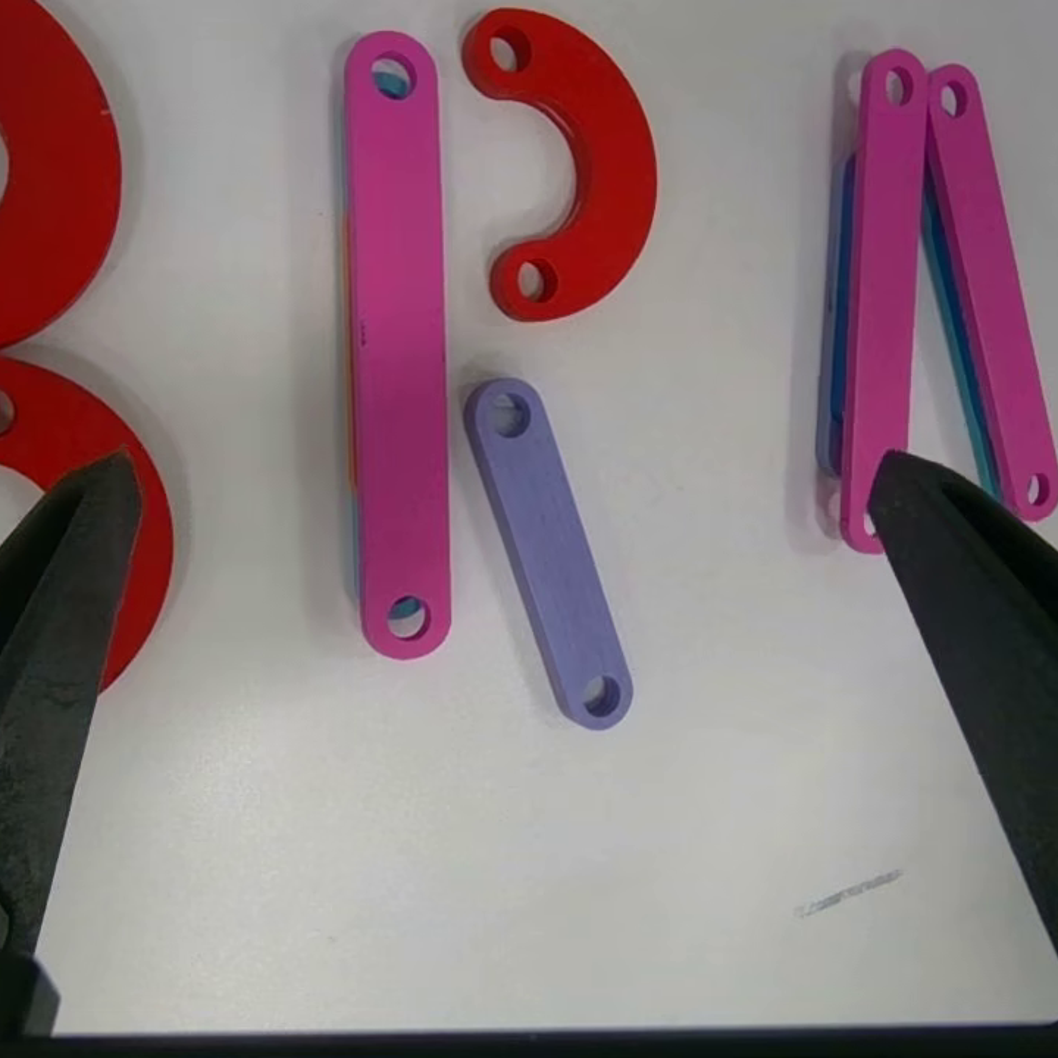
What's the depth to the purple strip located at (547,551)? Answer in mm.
220 mm
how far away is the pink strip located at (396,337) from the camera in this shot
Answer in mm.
199 mm
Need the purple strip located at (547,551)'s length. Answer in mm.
88 mm
